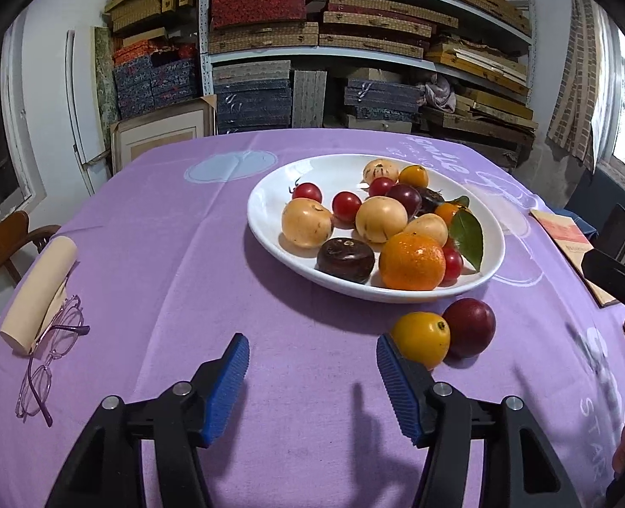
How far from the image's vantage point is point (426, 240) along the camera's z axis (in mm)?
166

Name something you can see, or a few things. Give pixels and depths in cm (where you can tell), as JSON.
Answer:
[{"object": "white oval plate", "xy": [270, 220], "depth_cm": 24.0}, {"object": "cream roll", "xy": [41, 291]}, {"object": "small yellow-orange fruit", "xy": [422, 338], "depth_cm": 13.0}, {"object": "dark red plum", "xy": [470, 328], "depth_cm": 13.6}, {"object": "wooden chair", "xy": [3, 254]}]

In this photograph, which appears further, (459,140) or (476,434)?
(459,140)

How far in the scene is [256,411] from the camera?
4.98 inches

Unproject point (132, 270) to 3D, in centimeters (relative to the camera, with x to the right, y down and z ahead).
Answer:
(-18.0, 1.3, 21.6)

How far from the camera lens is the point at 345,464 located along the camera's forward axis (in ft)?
0.336

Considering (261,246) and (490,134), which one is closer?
(261,246)

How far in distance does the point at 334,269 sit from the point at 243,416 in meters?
0.112

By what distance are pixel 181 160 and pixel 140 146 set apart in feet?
3.191

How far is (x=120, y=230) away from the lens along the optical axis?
0.900 ft

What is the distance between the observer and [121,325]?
0.165 m

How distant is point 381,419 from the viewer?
0.122 meters

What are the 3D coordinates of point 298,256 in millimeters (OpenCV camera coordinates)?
(-12, 2, 209)

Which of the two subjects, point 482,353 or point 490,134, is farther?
point 490,134

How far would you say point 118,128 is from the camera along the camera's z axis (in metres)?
1.016

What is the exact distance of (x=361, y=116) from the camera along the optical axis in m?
1.185

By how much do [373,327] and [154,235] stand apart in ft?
0.825

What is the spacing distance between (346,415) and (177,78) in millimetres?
1569
